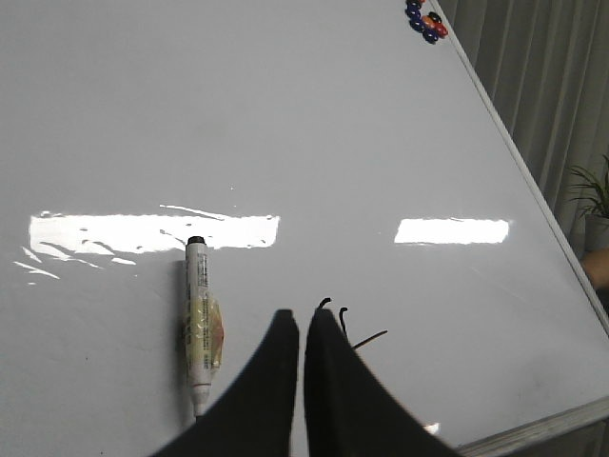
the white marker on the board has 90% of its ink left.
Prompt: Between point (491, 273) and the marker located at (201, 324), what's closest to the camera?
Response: marker located at (201, 324)

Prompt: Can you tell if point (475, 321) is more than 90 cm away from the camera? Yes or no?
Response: no

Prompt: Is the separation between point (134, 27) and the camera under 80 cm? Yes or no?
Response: yes

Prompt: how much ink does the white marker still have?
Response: it has 90% of its ink left.

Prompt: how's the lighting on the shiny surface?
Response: bright, with strong glare reflections

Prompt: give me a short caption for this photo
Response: gripper facing a glossy whiteboard with a marker

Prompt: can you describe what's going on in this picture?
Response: a big white glossy board fills most of the view, with a white pen-like marker with a dark tip stuck upright on it and a few short black strokes nearby. some colourful round beads or magnets sit near the top edge, and there's a potted plant and a pale curtain off to the right. dark gripper fingers poke in from the bottom.

